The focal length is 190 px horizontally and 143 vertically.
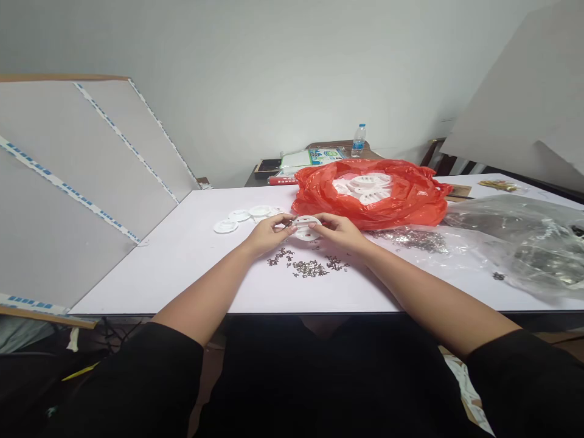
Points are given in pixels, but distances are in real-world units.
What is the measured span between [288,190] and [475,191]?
2.021ft

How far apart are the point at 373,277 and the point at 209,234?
0.421m

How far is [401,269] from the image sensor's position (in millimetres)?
308

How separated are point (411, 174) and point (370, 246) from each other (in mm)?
387

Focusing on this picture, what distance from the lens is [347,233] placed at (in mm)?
353

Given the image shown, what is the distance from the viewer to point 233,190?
0.736m

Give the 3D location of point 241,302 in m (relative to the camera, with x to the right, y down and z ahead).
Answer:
(-0.091, 0.198, 0.340)

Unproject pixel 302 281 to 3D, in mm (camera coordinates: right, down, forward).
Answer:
(19, 160, 370)

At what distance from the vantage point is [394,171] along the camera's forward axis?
0.649 metres

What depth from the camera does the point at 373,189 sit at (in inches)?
21.06

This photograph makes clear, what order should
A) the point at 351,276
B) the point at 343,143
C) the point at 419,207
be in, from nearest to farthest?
1. the point at 351,276
2. the point at 419,207
3. the point at 343,143

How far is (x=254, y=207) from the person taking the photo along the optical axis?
60.3cm

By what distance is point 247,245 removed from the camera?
360 mm

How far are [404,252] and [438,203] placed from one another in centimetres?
18.7

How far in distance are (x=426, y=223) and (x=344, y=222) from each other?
0.227 meters

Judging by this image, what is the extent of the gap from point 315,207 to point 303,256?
0.580 feet

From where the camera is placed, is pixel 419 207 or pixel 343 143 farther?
pixel 343 143

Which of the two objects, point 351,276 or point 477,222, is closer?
point 351,276

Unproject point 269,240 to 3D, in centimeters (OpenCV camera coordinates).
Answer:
(-4.5, 5.5, 36.9)

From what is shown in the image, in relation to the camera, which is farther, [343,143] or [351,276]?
[343,143]

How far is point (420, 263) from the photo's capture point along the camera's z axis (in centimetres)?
40.0

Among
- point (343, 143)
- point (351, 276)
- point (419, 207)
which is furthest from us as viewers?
point (343, 143)

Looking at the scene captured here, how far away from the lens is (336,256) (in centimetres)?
42.6
